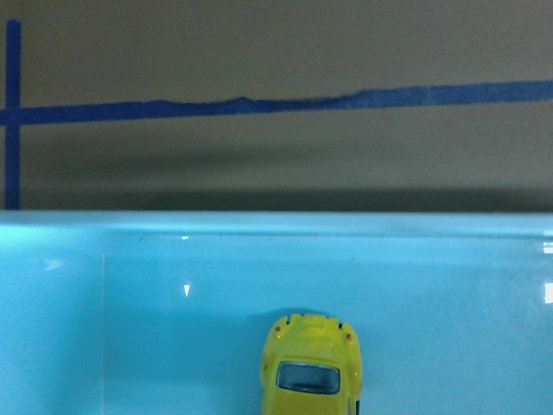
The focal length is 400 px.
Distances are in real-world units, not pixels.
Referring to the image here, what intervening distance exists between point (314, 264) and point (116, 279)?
0.365 ft

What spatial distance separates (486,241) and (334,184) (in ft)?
0.26

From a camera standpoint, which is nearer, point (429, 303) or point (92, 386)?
point (429, 303)

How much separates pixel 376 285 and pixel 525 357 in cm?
7.6

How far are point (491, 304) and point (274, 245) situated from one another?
0.11 meters

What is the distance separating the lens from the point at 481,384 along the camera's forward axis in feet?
0.63

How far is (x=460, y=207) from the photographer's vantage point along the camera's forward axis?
19.7cm

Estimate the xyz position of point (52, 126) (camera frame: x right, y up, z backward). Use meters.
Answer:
(-0.133, 0.047, -0.235)

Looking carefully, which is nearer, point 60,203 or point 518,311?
point 518,311

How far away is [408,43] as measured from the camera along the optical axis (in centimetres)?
20.3

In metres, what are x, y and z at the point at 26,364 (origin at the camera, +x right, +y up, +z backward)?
(-0.111, -0.070, -0.176)

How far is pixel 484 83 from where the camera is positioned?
19.6cm

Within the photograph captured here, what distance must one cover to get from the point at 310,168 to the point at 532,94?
0.370 feet

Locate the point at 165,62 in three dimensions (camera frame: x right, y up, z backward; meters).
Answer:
(-0.063, 0.081, -0.225)

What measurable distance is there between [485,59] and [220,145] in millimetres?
141

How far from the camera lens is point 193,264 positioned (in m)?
0.22

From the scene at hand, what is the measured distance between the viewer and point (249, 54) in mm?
217

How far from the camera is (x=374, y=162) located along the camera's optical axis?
8.04 inches

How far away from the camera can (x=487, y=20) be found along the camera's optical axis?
196mm

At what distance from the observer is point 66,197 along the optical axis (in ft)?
0.76
